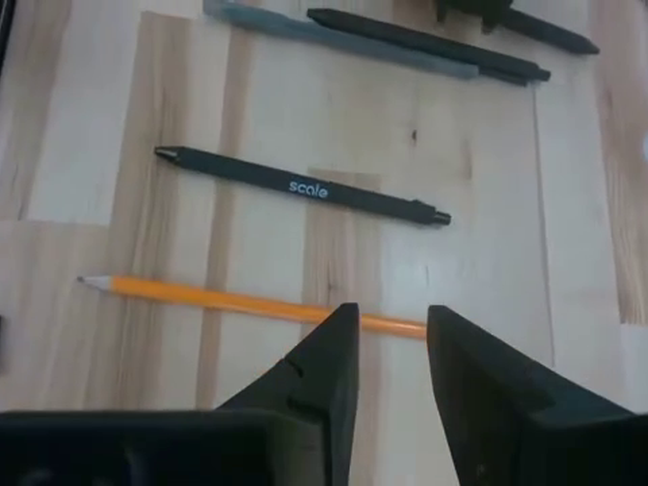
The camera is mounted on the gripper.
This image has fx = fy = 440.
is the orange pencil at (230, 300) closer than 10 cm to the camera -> Nope.
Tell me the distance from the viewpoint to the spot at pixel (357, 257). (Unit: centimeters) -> The estimated depth of the spot at pixel (357, 257) from the camera is 21.5 cm.
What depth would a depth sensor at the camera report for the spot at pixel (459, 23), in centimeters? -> The distance from the camera to the spot at pixel (459, 23) comes out to 25.4 cm.
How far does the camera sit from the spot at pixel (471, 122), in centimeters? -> The spot at pixel (471, 122) lies at roughly 24.1 cm from the camera.
